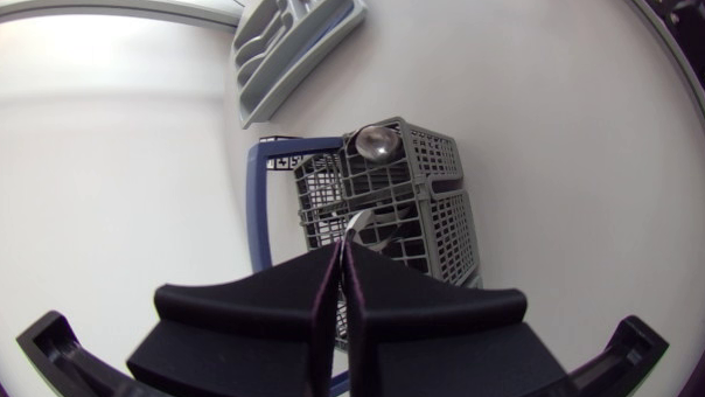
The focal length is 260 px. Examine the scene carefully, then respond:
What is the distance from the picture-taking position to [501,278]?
0.255 m

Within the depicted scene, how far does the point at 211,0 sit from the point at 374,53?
3.844 feet

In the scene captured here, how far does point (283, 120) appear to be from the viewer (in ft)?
1.676

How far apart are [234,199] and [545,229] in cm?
74.4

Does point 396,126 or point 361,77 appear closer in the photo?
point 396,126

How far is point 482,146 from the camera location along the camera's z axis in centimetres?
26.1

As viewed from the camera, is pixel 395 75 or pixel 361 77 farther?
pixel 361 77

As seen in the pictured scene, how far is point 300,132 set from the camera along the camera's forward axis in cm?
47.5

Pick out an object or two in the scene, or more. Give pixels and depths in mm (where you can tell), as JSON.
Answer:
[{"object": "round spoon bowl", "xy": [377, 139], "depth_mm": 187}, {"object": "basket", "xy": [447, 211]}]

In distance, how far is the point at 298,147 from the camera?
0.191m

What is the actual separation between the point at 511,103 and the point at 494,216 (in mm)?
123

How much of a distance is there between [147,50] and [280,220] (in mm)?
864

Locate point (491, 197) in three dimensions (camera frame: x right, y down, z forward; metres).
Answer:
(0.151, 0.001, 0.259)

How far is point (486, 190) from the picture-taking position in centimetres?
26.3

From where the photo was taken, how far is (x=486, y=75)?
245mm

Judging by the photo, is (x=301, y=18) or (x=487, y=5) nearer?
(x=487, y=5)

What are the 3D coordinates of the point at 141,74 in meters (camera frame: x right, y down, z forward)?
(-0.725, -0.414, 0.618)

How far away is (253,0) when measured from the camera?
23.86 inches
